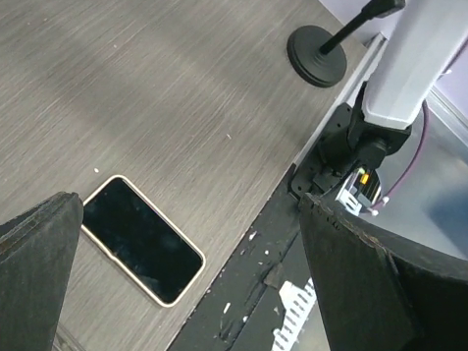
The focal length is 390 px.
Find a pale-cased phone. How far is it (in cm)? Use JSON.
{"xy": [143, 253], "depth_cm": 42.8}
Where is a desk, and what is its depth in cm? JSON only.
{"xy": [79, 44], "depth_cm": 49.0}
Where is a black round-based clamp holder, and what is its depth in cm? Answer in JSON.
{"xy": [317, 55], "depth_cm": 62.8}
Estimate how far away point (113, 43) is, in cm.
50.9
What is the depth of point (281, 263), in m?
0.495
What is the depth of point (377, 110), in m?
0.429
